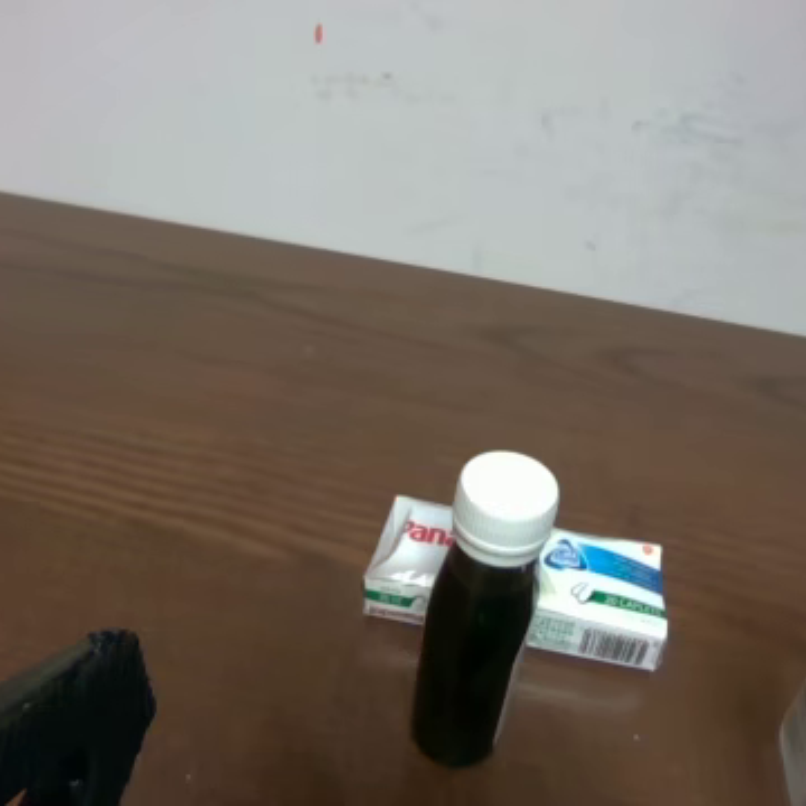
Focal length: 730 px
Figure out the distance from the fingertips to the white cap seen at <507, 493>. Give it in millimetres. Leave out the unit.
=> 115
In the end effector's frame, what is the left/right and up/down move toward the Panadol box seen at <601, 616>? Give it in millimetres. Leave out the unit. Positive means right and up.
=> 50, -125
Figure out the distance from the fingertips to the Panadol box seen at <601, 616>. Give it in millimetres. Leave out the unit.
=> 199
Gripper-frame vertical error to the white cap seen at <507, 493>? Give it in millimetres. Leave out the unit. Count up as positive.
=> -43
